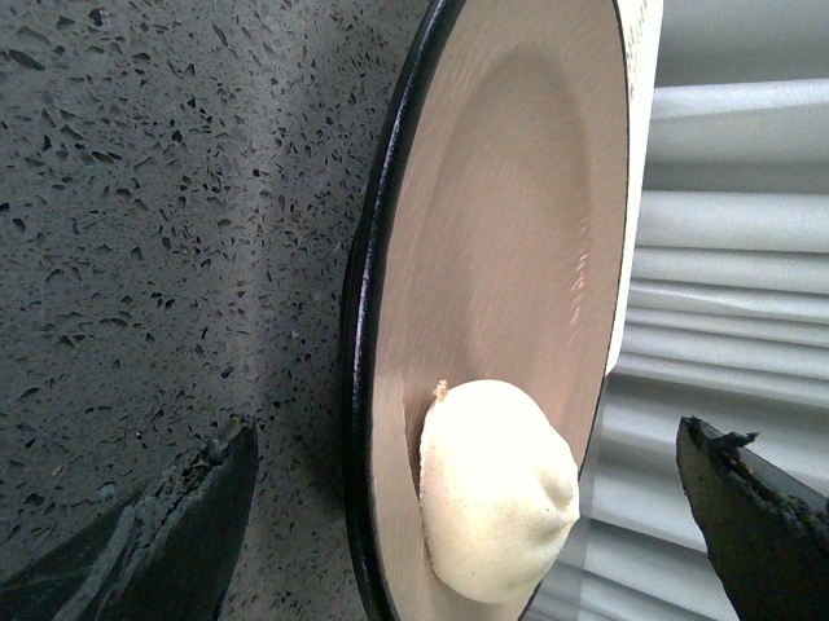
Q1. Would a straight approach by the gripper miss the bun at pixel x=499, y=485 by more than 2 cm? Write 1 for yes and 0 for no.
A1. 1

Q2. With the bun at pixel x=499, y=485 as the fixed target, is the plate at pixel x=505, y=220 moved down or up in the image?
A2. down

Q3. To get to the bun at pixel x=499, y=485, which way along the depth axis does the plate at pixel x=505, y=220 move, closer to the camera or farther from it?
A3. closer

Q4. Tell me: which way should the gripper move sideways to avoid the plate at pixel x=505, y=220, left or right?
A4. left

